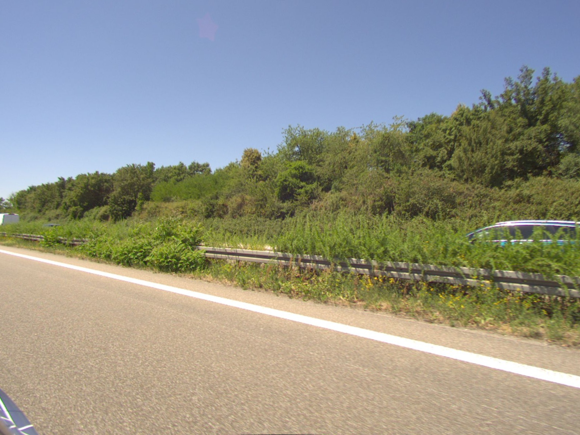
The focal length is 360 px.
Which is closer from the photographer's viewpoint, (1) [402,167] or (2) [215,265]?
(2) [215,265]

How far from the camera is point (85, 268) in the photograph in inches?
458

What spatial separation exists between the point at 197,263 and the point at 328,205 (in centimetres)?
2660

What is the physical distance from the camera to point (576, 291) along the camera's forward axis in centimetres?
523

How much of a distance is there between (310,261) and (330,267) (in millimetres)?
579

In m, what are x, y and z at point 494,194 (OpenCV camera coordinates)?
(15.22, -1.68, 27.30)

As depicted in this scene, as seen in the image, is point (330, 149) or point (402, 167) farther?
point (330, 149)

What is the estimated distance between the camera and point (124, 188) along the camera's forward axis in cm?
6570

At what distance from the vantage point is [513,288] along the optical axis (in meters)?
5.73

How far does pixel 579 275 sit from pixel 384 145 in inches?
1235

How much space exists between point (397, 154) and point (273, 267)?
2885cm

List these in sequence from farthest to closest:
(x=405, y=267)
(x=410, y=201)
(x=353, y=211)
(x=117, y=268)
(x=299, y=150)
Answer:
1. (x=299, y=150)
2. (x=353, y=211)
3. (x=410, y=201)
4. (x=117, y=268)
5. (x=405, y=267)

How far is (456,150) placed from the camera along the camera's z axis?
3187 cm

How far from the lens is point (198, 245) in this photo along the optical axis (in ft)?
37.6

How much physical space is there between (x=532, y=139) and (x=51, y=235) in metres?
33.1

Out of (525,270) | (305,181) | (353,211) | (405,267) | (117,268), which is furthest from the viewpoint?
(305,181)

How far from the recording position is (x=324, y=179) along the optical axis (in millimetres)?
46664

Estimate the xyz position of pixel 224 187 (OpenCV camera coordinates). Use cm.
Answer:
(-1092, -483, 5978)

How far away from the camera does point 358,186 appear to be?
1590 inches

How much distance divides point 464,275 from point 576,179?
91.8 feet

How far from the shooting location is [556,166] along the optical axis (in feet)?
92.6

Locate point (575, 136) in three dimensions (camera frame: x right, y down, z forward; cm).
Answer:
(2190, -606, 2817)
